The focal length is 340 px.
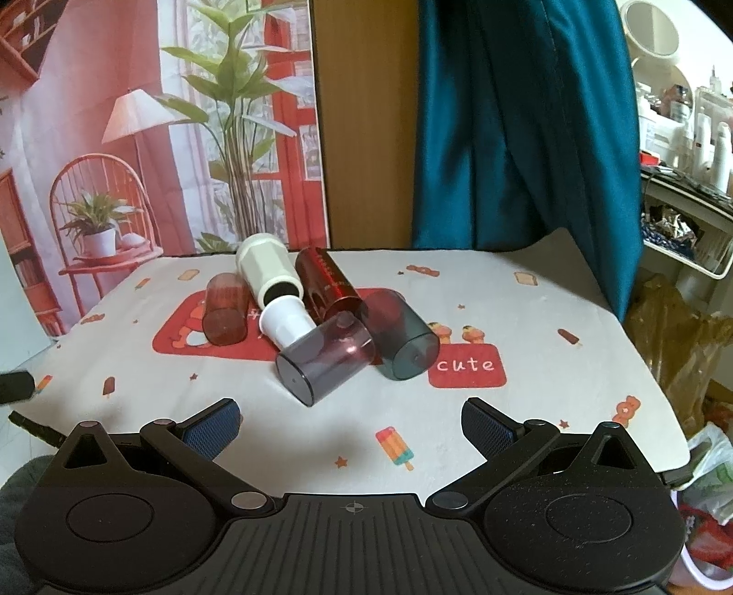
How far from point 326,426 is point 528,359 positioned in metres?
0.266

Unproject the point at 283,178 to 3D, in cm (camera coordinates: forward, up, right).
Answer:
(82.2, 36.5, -18.3)

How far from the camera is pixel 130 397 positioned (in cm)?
37.5

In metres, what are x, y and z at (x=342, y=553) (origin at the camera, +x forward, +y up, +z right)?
(0.043, -0.036, -0.002)

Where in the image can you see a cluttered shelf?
(678, 183)

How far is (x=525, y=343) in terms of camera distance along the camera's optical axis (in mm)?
424

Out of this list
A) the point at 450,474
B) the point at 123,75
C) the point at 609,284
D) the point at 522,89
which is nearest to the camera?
the point at 450,474

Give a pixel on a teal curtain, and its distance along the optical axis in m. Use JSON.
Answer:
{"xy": [527, 119], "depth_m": 0.414}

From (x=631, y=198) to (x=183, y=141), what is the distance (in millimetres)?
970

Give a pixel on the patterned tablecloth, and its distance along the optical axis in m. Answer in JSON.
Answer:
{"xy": [527, 311], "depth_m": 0.483}

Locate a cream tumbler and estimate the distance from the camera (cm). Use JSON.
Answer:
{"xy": [267, 270], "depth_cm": 48.2}

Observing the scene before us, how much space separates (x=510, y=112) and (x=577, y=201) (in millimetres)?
176

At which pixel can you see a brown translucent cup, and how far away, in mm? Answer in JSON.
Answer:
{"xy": [224, 309], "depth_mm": 428}

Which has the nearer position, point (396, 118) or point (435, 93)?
point (435, 93)

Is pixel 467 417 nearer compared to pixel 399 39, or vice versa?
pixel 467 417

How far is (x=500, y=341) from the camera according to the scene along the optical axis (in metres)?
0.432

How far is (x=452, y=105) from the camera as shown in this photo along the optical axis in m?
0.489

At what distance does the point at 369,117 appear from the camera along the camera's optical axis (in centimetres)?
63.3

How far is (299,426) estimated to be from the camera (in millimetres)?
344

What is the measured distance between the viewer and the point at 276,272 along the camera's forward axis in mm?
478

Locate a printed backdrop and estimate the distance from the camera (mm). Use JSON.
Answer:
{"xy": [137, 137], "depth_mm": 691}

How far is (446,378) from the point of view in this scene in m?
0.387

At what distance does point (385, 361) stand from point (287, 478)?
6.55 inches
